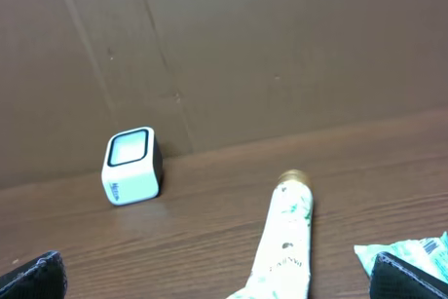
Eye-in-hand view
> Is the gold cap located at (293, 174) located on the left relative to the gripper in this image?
No
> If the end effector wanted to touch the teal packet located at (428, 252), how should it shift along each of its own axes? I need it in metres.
Shift 0.186 metres right, 0.123 metres down and 0.144 metres forward.
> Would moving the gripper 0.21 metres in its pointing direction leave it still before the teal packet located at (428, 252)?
No
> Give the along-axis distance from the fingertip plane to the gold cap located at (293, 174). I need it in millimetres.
Around 281 millimetres to go.
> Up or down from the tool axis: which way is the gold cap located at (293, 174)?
In gripper coordinates, the vertical direction toward the gold cap located at (293, 174) is down.
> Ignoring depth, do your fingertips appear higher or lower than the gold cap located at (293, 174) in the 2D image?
In the 2D image, the fingertips appear lower than the gold cap located at (293, 174).
